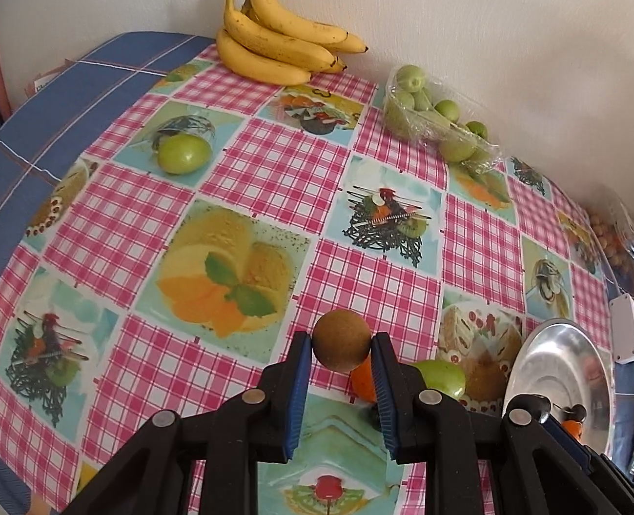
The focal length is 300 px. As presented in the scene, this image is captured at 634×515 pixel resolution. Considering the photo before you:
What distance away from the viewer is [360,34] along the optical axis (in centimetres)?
35.8

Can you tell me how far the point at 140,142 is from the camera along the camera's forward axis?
10.61 inches

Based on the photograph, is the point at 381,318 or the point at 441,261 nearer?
the point at 381,318

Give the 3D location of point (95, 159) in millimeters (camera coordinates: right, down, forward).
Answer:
(-242, -106, 247)

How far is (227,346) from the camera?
202mm

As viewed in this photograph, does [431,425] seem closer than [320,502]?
Yes

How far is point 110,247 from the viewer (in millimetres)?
213

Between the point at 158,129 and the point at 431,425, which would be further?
the point at 158,129

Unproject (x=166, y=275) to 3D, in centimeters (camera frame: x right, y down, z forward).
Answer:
(-11.9, 1.4, 21.5)

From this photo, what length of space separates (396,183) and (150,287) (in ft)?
0.856

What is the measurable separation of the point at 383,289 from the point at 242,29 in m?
0.375

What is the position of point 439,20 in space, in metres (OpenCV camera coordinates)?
(0.167, -0.343, 0.304)

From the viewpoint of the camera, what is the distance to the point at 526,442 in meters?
0.047

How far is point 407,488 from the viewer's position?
17.1 cm

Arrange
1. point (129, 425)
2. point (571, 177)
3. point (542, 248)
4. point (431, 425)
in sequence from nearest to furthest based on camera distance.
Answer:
point (431, 425) → point (129, 425) → point (542, 248) → point (571, 177)

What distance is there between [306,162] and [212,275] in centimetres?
15.1

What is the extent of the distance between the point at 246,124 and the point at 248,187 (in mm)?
92

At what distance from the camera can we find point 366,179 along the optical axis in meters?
0.304

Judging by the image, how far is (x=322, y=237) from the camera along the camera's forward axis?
260mm

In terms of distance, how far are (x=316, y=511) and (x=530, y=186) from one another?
527mm

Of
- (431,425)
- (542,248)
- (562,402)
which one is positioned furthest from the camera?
(542,248)

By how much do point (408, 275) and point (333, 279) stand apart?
0.231 ft

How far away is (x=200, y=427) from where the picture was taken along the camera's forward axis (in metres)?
0.066
